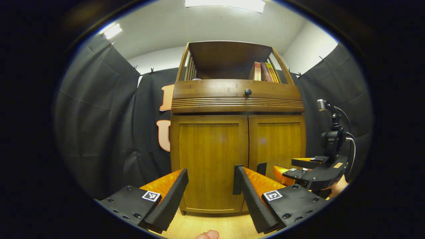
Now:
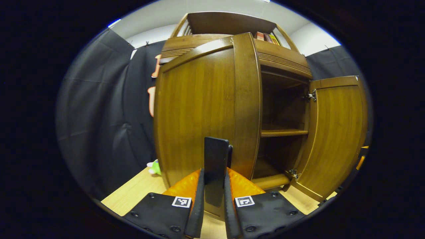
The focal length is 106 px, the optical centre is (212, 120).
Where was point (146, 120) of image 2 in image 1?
[156, 150]
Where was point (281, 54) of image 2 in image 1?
[275, 94]
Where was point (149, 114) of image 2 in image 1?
[159, 145]
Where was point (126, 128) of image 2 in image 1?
[136, 155]
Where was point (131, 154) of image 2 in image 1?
[140, 179]
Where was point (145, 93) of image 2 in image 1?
[154, 125]
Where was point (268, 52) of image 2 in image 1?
[263, 95]
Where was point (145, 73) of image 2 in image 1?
[153, 104]
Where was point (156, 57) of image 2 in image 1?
[162, 88]
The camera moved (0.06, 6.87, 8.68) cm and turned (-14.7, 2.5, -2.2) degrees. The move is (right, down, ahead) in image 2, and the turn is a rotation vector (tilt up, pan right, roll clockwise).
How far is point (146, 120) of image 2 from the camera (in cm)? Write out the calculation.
In image 1: (156, 150)
Lens distortion: too large to triangulate
Depth by eye ≈ 82.9 cm
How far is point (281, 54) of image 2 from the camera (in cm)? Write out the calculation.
In image 1: (275, 94)
Lens distortion: too large to triangulate
Depth by eye ≈ 25.2 cm
